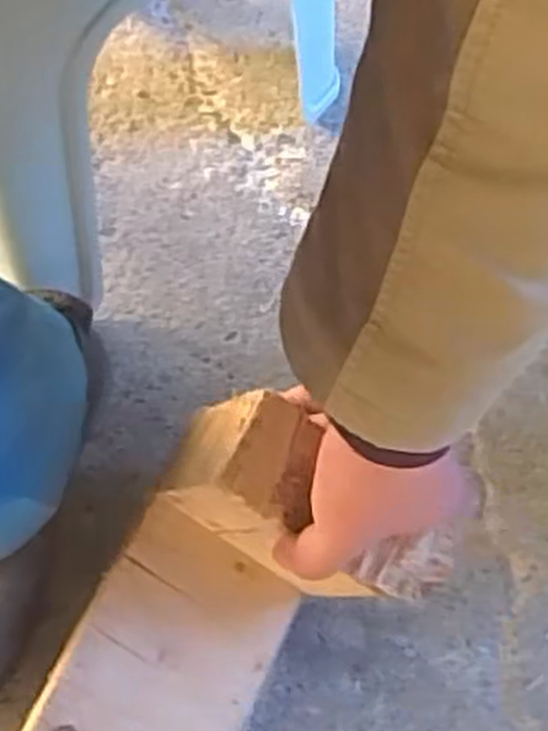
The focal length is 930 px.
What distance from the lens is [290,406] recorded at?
1.665 ft

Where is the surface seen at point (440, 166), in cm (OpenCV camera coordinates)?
(5.4, -6.6, 32.3)

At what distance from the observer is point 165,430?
2.146ft

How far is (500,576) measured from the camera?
612mm

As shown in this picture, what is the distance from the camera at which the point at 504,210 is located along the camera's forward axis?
32.3 centimetres

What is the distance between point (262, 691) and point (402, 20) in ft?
1.352

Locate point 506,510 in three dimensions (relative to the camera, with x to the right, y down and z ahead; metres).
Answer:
(0.152, 0.097, 0.629)

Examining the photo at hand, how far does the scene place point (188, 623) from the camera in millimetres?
546

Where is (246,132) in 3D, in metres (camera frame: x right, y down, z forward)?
(-0.025, -0.187, 0.768)

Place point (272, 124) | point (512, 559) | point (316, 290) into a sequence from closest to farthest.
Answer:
point (316, 290)
point (512, 559)
point (272, 124)

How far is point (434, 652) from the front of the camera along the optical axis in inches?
23.37

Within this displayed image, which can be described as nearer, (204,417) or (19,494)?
(19,494)

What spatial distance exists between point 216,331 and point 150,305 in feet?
0.175

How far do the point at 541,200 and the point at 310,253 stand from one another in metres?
0.116

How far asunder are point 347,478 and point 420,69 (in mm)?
197

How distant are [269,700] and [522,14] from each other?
17.05 inches

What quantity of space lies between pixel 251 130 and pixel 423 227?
458 millimetres

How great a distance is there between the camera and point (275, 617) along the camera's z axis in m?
0.574

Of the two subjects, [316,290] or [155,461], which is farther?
[155,461]

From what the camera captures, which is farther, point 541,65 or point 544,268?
point 544,268

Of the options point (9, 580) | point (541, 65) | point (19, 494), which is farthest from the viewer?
point (9, 580)

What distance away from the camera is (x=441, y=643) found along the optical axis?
0.596 m

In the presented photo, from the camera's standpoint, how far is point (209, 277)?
0.708 m
